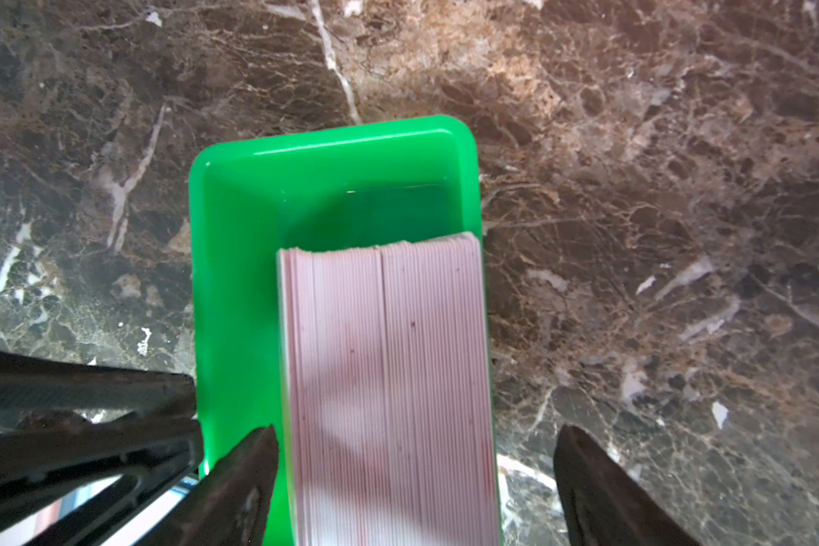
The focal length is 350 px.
The green tray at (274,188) is located 10 cm from the end effector's fingertips.
